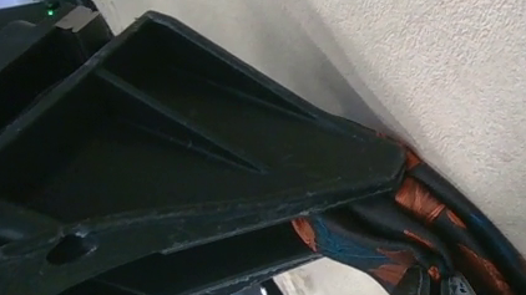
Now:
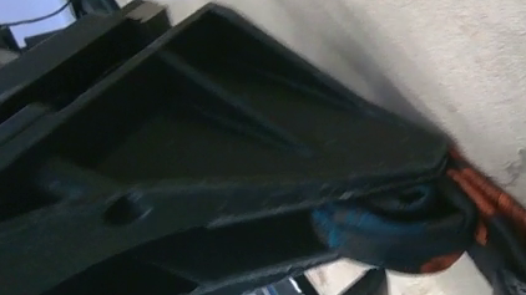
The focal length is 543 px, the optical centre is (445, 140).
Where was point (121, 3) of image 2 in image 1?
out of view
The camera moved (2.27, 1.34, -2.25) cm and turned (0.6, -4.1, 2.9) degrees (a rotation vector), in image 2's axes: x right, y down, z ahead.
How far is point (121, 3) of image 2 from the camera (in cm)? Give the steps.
Same point in image 1: out of view, so can't triangulate
Estimated depth ≈ 44.7 cm
